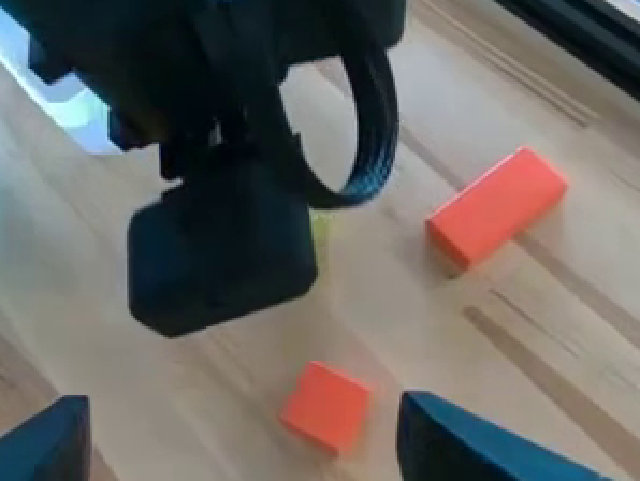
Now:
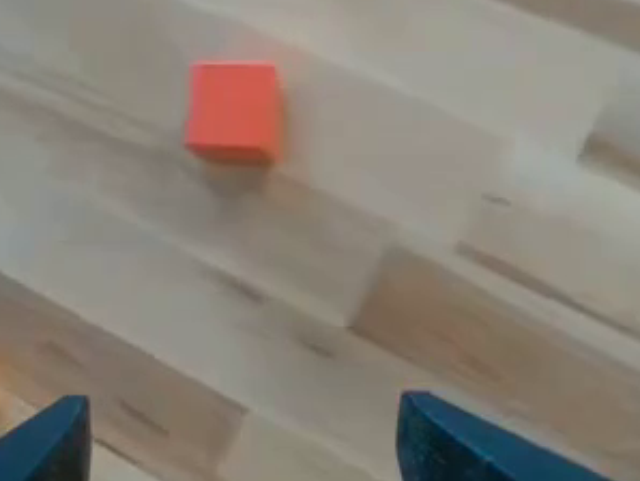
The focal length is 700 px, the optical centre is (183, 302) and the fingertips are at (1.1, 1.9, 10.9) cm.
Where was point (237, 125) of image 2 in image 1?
[324, 422]
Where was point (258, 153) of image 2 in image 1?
[331, 448]
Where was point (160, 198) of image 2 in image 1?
[240, 442]
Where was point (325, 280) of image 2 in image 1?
out of view
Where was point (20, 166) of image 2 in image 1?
[144, 365]
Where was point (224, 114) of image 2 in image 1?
[318, 410]
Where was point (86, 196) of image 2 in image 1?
[184, 412]
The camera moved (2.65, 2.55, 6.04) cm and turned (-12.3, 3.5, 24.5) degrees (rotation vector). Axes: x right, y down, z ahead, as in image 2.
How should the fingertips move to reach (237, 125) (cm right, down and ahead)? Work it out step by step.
Match in image 1: (324, 422)
Lens distortion: small
Corrected for the turn = (324, 422) rotated by (12.3, -3.5, -24.5) degrees = (285, 215)
Parallax in y = 215 − 125 = 90 px
Pixels from centre = 215 − 302 = -87 px
Depth = (focal length × move down − pixels from centre × move ahead) / parallax = (700 × 2.55 − (-87) × 6.04) / 90 = (1785 − (-525.48)) / 90 = 2310.48 / 90 = 25.7 cm
Right of the camera = (x − centre x) × depth / focal length = (237 − 183) × 25.7 / 700 = 2.0 cm
Down from the camera = (y − centre y) × depth / focal length = (125 − 302) × 25.7 / 700 = -6.5 cm
Offset = (right, down, depth) − fingertips = (2.0, -6.5, 25.7) − (1.1, 1.9, 10.9) = (0.9, -8.4, 14.8) cm
If I closed now, would that point be between the fingertips? no
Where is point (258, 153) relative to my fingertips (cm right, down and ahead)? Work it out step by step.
Match in image 1: (331, 448)
Lens distortion: small
Corrected for the turn = (331, 448) rotated by (12.3, -3.5, -24.5) degrees = (301, 236)
Parallax in y = 236 − 153 = 83 px
Pixels from centre = 236 − 302 = -66 px
Depth = (focal length × move down − pixels from centre × move ahead) / parallax = (700 × 2.55 − (-66) × 6.04) / 83 = (1785 − (-398.64)) / 83 = 2183.64 / 83 = 26.3 cm
Right of the camera = (x − centre x) × depth / focal length = (258 − 183) × 26.3 / 700 = 2.8 cm
Down from the camera = (y − centre y) × depth / focal length = (153 − 302) × 26.3 / 700 = -5.6 cm
Offset = (right, down, depth) − fingertips = (2.8, -5.6, 26.3) − (1.1, 1.9, 10.9) = (1.7, -7.5, 15.4) cm
If I closed now, would that point be between the fingertips? no
